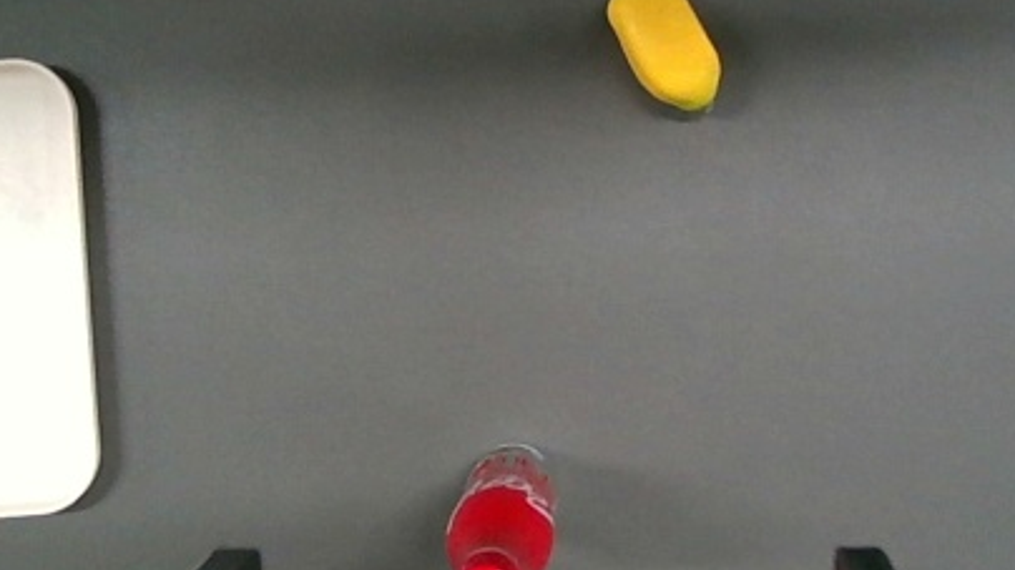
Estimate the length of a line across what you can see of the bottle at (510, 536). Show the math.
Actual size ≈ 5.0 cm
Edges: (445, 536), (551, 536)
Apparent size = 551 − 445 = 106 px
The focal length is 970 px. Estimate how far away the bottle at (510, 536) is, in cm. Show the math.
Distance from the camera = focal length × actual size / apparent size = 970 × 5.0 / 106 = 45.8 cm
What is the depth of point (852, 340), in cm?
58.7
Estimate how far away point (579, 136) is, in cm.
58.4
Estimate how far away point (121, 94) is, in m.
0.57
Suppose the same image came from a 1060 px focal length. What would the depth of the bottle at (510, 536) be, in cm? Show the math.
Distance from the camera = focal length × actual size / apparent size = 1060 × 5.0 / 106 = 50.0 cm
